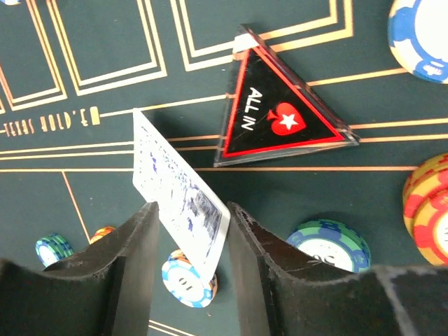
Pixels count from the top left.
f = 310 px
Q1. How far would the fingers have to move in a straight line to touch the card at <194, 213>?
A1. 0.006 meters

